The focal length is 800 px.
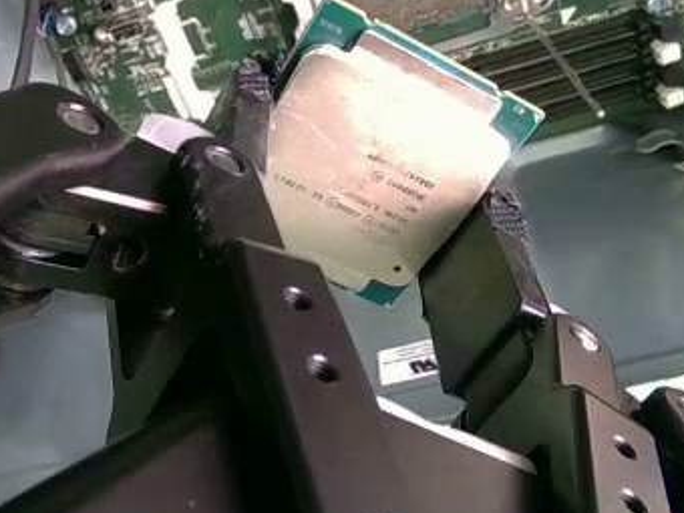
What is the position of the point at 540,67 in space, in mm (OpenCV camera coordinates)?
(80, -77, 322)

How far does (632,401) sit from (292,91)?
0.240ft

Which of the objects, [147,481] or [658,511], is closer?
[147,481]

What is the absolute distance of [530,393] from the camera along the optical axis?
115mm

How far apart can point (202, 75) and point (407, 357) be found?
14.5cm

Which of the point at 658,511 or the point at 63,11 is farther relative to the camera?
the point at 63,11

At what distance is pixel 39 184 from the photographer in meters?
0.09

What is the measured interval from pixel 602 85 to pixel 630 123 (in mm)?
23

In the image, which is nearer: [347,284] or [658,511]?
[658,511]

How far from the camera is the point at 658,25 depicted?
0.30 metres

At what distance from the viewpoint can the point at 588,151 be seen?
341 millimetres

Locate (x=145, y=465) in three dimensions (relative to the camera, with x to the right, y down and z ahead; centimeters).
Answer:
(-1.7, 1.8, 6.9)

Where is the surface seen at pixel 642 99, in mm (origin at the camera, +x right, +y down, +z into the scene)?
(125, -65, 331)

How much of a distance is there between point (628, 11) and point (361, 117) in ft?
0.71

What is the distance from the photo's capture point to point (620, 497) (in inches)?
3.48

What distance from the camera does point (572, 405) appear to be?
10.3 centimetres

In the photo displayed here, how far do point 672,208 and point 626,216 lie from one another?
1.6cm

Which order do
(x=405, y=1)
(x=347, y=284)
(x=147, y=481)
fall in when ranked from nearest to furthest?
(x=147, y=481), (x=347, y=284), (x=405, y=1)

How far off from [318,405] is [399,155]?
0.08 m

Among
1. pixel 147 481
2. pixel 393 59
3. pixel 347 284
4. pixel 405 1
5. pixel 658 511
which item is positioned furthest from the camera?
pixel 405 1

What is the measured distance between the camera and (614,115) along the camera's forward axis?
0.34 meters

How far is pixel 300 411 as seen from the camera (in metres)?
0.07

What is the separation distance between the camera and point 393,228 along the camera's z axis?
0.15m
